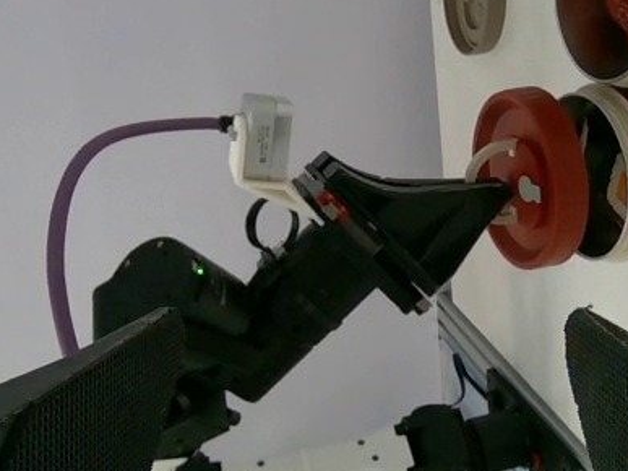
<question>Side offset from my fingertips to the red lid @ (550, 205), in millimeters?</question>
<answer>right 98 millimeters</answer>
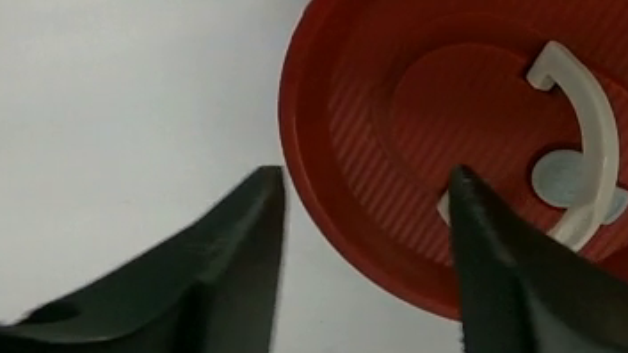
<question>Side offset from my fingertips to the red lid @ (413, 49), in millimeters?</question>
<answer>right 13 millimeters</answer>
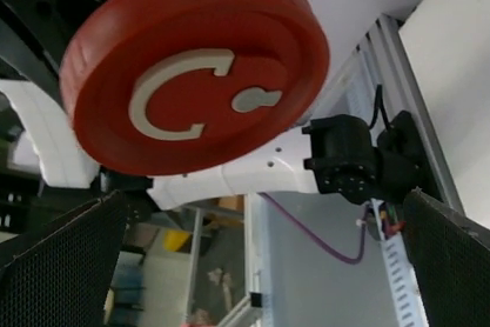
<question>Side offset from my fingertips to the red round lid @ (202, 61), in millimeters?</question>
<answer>left 24 millimeters</answer>
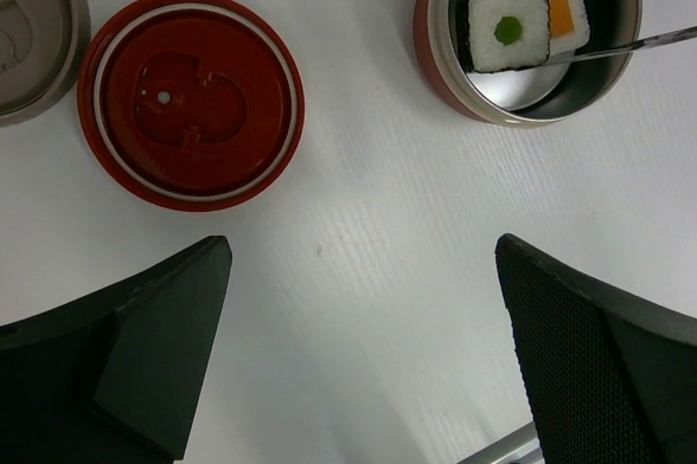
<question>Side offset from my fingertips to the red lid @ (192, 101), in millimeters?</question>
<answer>left 94 millimeters</answer>
